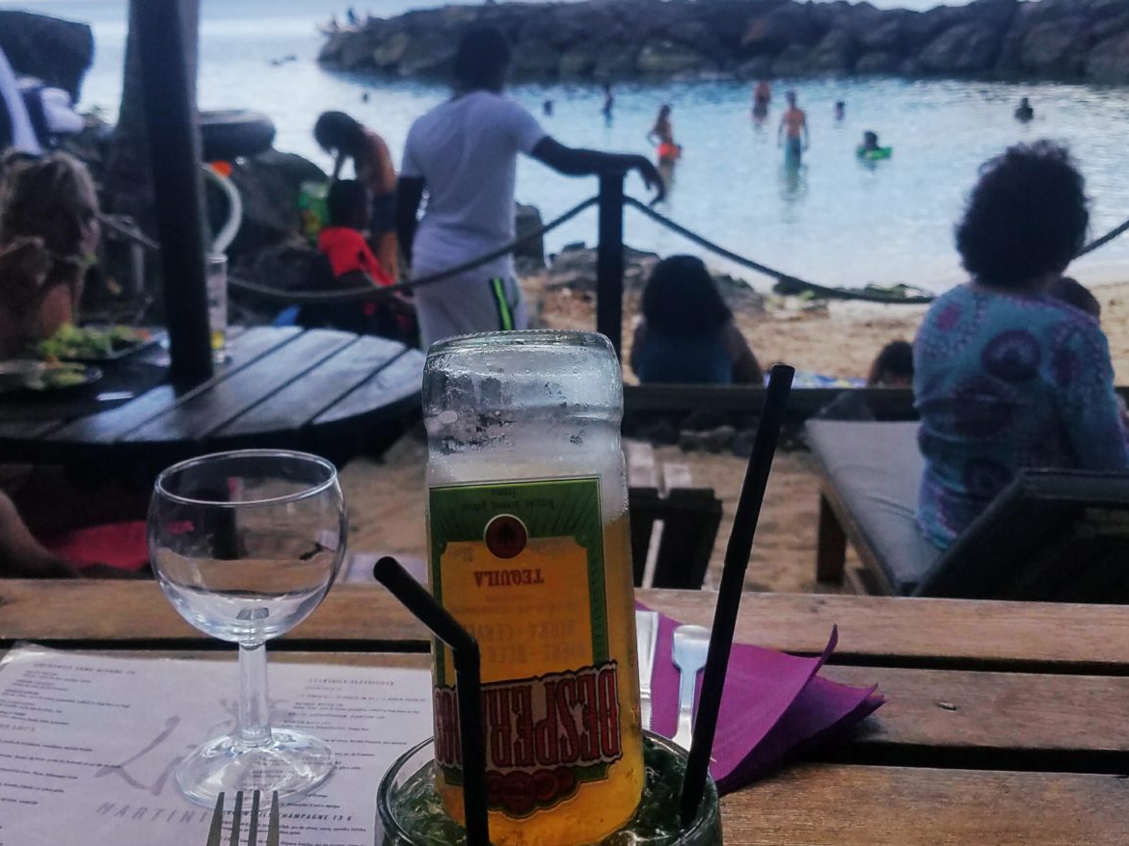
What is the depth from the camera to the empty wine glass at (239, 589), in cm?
67.9
